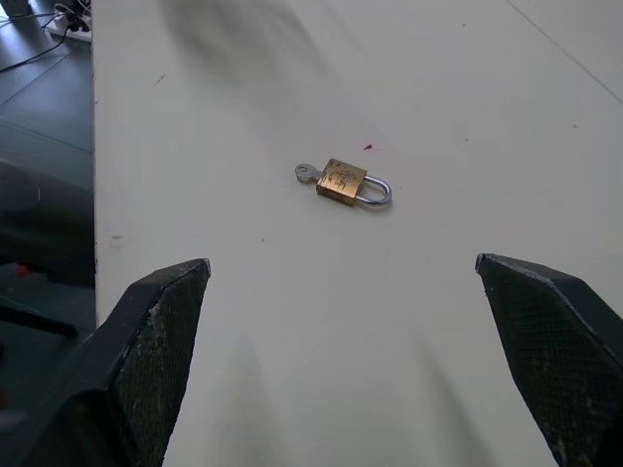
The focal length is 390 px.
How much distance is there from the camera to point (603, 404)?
0.200 feet

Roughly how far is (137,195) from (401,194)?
0.499 ft

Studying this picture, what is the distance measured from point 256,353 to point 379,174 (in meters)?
0.130

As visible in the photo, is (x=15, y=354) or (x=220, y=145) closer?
(x=220, y=145)

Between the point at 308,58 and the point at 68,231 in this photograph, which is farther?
the point at 68,231

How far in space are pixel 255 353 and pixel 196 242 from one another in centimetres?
6.8

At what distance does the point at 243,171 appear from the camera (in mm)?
232

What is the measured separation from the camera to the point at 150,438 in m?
0.066

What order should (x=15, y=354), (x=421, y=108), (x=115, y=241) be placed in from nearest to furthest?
(x=115, y=241)
(x=421, y=108)
(x=15, y=354)

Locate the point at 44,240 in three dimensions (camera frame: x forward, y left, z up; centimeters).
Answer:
(36.6, 25.5, -0.7)

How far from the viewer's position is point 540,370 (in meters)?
0.077

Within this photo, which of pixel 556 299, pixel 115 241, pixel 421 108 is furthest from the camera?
pixel 421 108

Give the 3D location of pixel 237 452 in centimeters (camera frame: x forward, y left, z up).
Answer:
(14.7, 2.8, -8.3)

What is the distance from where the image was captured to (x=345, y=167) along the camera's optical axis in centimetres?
23.0

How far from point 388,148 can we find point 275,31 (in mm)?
151

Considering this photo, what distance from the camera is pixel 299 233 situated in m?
0.212

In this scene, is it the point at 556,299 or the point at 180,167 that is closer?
the point at 556,299

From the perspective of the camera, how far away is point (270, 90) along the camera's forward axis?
0.275 m

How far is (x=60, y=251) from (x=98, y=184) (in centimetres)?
21.0

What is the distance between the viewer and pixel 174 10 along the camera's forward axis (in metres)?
0.324

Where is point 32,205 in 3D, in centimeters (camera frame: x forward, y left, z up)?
(35.6, 25.9, 2.6)

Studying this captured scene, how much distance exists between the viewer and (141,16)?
1.036ft

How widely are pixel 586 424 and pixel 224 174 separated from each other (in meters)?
0.203
